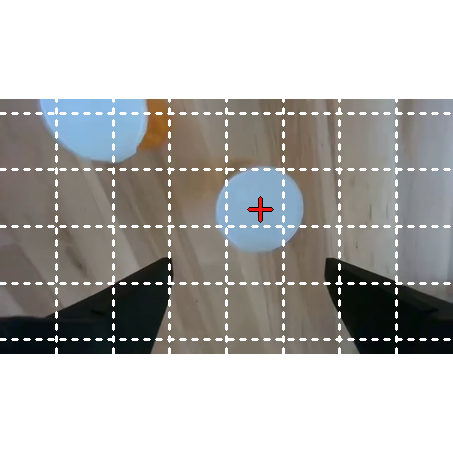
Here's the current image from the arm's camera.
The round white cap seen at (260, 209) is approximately 4.4 centimetres in width.
